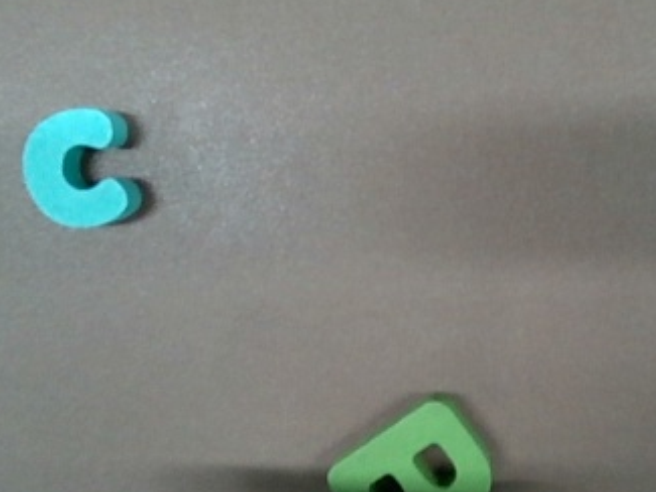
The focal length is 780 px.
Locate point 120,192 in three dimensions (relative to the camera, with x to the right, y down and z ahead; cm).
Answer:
(-4.2, -1.1, 16.7)

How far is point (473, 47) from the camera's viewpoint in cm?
15.7

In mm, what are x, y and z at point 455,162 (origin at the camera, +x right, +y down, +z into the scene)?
(26, -17, 160)

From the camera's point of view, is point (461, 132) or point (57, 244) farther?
point (57, 244)

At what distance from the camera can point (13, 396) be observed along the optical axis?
0.608 ft

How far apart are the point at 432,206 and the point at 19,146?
0.091 m

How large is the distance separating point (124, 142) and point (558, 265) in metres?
0.096

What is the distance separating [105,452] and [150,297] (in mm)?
38

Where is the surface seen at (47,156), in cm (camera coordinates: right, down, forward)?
(-5.7, -1.8, 16.9)

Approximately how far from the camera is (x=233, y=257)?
17.2 centimetres

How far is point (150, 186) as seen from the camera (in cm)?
17.4

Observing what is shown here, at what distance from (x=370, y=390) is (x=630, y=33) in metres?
0.091

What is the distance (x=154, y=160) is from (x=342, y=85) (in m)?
0.044

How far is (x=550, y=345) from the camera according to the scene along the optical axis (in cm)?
16.0

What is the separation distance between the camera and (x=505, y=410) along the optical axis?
164 millimetres

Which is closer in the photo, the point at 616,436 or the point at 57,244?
the point at 616,436

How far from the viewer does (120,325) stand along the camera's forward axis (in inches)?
7.03

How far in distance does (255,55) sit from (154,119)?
1.02 inches

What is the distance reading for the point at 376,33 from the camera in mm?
161

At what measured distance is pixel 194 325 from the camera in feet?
0.574

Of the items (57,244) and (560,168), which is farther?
(57,244)
